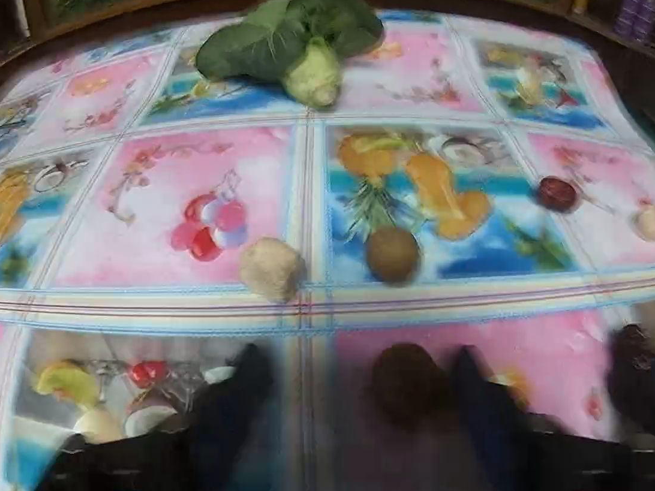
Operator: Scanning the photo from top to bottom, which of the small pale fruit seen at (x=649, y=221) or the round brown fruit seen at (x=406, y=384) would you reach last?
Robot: the round brown fruit
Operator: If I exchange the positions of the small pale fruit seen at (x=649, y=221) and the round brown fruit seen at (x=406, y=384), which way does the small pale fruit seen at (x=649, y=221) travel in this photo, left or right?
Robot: left
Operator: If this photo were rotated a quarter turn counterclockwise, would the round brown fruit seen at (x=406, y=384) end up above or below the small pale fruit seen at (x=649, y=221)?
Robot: below
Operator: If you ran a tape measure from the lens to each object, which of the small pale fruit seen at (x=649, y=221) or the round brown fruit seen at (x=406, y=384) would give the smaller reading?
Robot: the round brown fruit
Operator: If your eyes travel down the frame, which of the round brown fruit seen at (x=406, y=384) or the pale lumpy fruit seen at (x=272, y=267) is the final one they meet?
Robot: the round brown fruit
